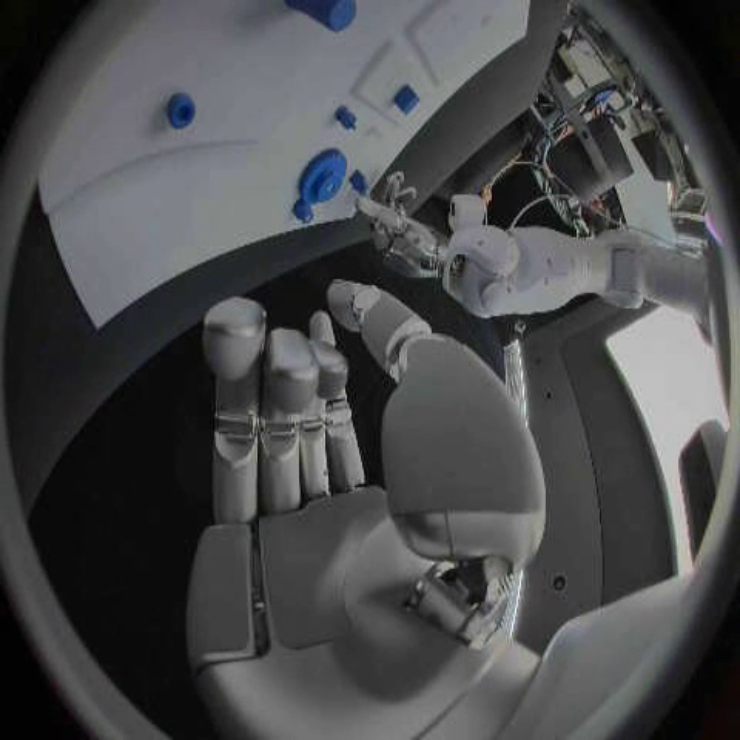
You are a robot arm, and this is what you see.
Seen from the camera, point (267,269) lies at a depth of 299 mm.
From the lens, point (267,262) is about 286 mm away.
Measured from the camera, the closer of point (253,168) and point (225,242) is point (253,168).
The estimated depth of point (318,162) from the camera is 168 mm.
Seen from the camera, point (282,228) lies at a depth of 233 mm.
The camera sees point (282,193) at a depth of 181 mm.
The estimated distance from point (282,193) to point (225,242) is 73 mm.
Taking depth into account, point (282,228) and point (318,162) are 90 mm apart.
